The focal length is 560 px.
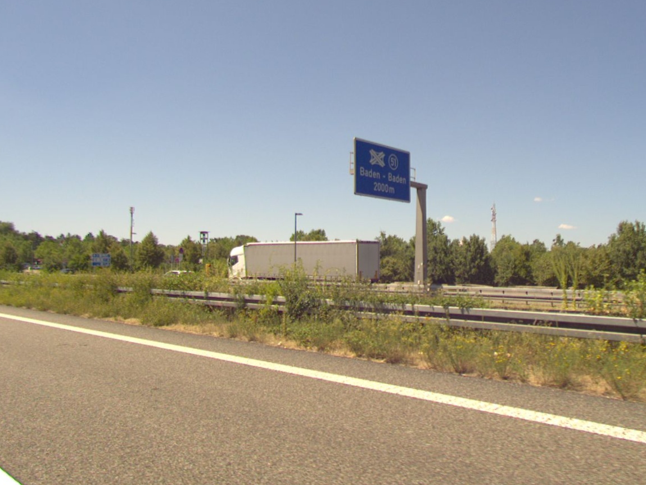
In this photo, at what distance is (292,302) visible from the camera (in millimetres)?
11483

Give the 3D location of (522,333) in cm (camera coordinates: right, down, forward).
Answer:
(288, 128, 784)

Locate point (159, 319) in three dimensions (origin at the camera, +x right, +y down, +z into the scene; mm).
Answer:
(-3783, 1751, 13460)

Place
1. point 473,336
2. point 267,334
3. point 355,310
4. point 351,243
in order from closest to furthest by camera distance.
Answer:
point 473,336 < point 355,310 < point 267,334 < point 351,243

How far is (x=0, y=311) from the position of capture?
19.3m

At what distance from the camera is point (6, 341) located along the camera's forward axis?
11539mm

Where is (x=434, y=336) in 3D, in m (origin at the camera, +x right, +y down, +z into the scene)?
(1.78, 1.45, 8.80)

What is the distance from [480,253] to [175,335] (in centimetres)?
4115

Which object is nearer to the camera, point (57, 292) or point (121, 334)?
point (121, 334)

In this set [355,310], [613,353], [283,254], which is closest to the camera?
[613,353]

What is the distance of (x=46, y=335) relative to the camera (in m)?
12.3

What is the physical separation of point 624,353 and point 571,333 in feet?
3.51

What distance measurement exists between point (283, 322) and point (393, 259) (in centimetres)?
4874

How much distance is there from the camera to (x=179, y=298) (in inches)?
590

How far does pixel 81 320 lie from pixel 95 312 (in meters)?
0.43

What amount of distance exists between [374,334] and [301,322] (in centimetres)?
240

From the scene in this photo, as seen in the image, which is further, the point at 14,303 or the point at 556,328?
the point at 14,303

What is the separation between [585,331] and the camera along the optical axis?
281 inches

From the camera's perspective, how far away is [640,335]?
6.71m

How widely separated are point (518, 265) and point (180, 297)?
38488 millimetres

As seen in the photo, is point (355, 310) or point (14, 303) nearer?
point (355, 310)

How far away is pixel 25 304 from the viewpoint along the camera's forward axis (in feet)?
66.1

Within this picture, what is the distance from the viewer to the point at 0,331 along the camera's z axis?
1331 centimetres
